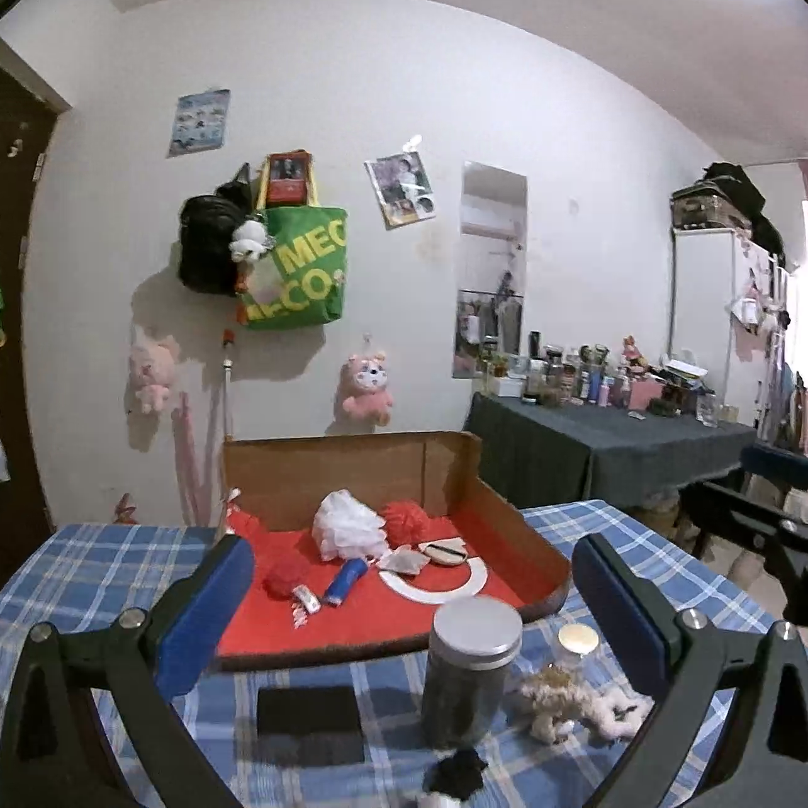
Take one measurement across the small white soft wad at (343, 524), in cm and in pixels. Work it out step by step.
Real size ≈ 9.1 cm
Edge pixels: (313, 526), (384, 522)
Apparent size = √((384 − 313)² + (526 − 522)²) = 71 px
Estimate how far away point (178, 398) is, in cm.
118.3
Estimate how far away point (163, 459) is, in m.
1.22
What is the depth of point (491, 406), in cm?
136.8
